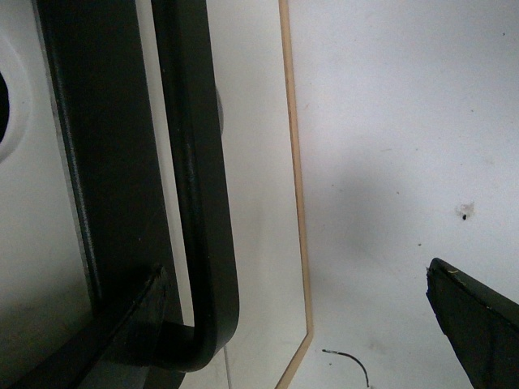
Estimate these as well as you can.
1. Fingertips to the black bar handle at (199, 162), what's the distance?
44 millimetres.
